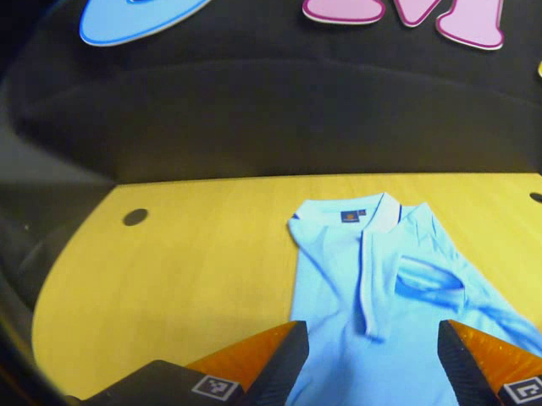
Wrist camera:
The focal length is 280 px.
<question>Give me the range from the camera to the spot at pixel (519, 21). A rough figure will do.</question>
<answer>The spot at pixel (519, 21) sits about 9 in away.</answer>
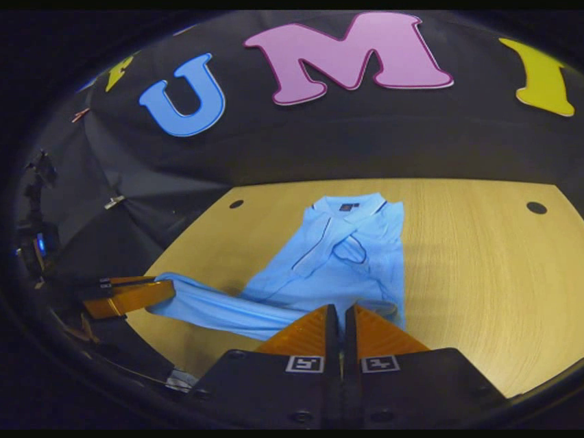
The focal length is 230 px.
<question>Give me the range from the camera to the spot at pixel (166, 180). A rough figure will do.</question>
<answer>The spot at pixel (166, 180) sits about 35 in away.</answer>
